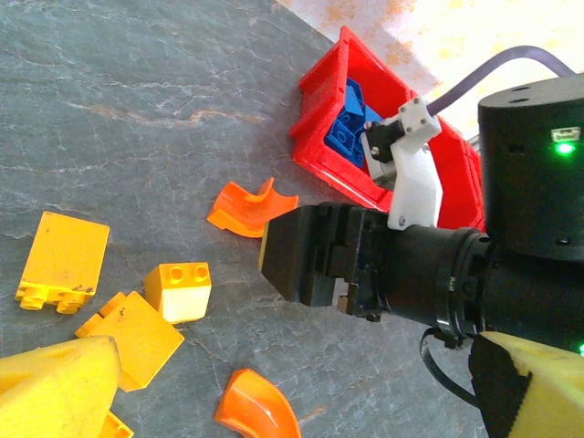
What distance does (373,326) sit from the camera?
0.34 meters

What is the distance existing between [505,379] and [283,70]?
1.383 feet

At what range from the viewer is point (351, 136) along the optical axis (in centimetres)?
38.0

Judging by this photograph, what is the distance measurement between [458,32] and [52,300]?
26.94 inches

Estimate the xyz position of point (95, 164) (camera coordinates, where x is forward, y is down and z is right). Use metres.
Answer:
(0.238, -0.037, -0.129)

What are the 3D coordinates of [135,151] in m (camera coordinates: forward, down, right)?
(0.262, -0.050, -0.111)

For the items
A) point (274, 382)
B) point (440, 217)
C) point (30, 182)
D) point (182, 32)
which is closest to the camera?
point (30, 182)

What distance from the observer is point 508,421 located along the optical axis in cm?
7.6

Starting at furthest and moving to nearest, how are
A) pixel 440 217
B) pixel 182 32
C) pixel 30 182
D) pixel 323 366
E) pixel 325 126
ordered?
1. pixel 440 217
2. pixel 182 32
3. pixel 325 126
4. pixel 323 366
5. pixel 30 182

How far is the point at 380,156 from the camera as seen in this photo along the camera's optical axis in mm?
224

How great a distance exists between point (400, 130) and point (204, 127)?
0.570ft

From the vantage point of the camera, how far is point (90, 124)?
24.8 centimetres

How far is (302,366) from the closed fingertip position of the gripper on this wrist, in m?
0.20

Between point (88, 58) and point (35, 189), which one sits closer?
point (35, 189)

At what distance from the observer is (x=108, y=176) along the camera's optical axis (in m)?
0.24

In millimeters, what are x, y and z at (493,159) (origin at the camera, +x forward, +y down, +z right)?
(138, -23, 80)

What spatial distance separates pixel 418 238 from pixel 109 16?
11.97 inches

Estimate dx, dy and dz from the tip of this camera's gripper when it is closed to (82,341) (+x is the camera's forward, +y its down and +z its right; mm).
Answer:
(-7, -5, -51)

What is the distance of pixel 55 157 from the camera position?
0.735 feet

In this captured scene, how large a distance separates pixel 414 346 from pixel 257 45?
381 mm

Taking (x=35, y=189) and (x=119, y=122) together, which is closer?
(x=35, y=189)

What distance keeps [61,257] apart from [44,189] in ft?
0.20

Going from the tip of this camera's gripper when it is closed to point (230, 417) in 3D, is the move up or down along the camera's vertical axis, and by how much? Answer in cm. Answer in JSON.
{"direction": "down", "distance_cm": 8.5}

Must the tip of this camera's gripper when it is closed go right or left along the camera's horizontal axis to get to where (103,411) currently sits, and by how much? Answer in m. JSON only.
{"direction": "left", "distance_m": 0.048}

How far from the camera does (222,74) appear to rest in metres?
0.36

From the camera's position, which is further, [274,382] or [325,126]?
[325,126]

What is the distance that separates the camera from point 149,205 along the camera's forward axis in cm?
25.1
